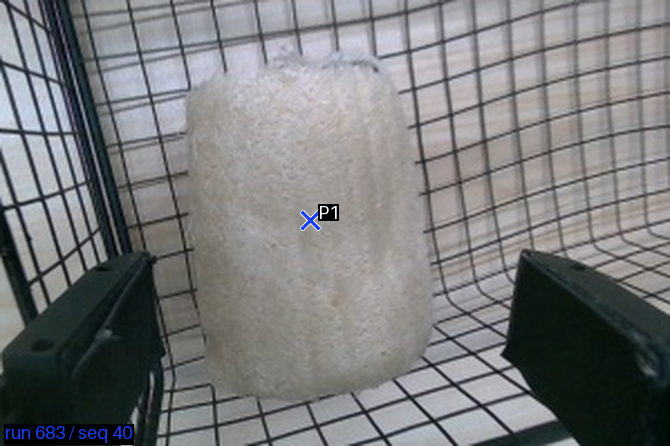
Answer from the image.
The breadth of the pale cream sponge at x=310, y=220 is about 60 millimeters.
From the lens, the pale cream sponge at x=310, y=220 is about 110 millimeters away.
